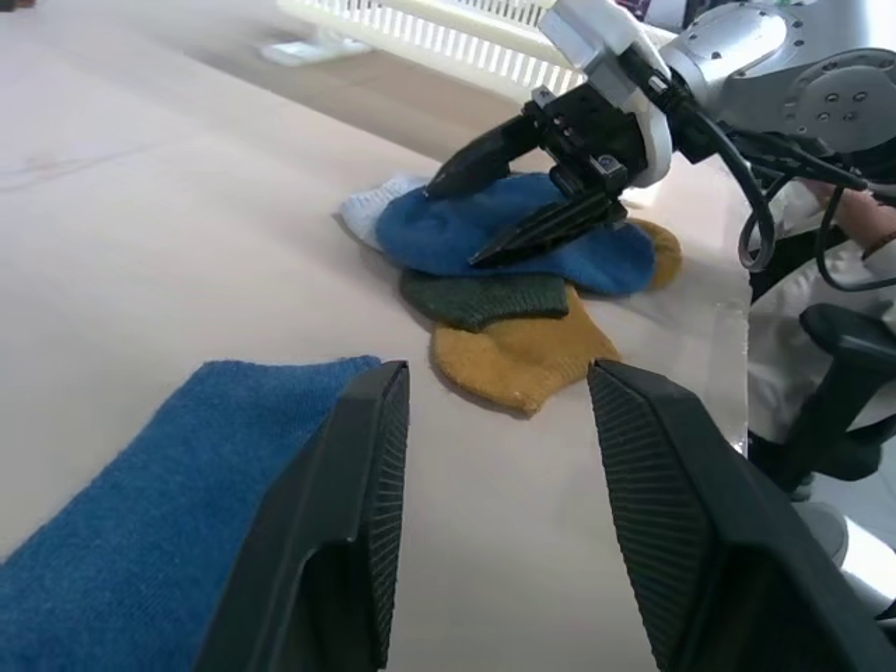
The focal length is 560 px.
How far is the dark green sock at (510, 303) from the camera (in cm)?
28.0
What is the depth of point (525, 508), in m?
0.198
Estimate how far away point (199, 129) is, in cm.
35.9
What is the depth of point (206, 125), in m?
0.364
